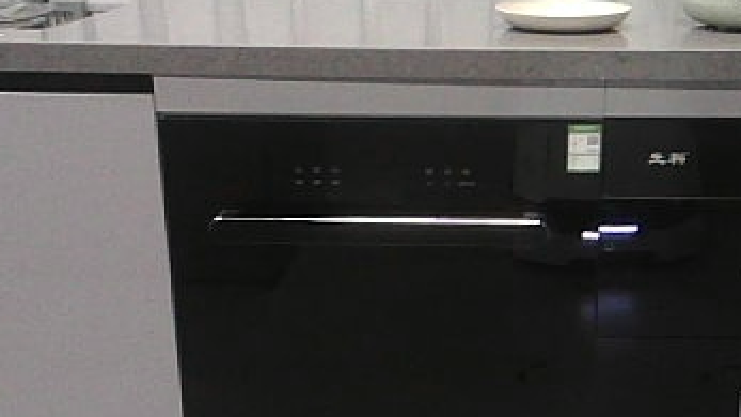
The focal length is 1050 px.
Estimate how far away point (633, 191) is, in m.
1.401
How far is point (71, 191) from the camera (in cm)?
141.0
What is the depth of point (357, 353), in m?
1.485
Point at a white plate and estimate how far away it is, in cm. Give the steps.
Position in the image: (543, 16)
Edges: (505, 17), (624, 17)
Size in pixels = 624 - 505 = 119 px
Physical size ~ 16.6 cm
Distance from the camera = focal length * physical size / size in pixels = 1050 * 16.6 / 119 = 146.5 cm
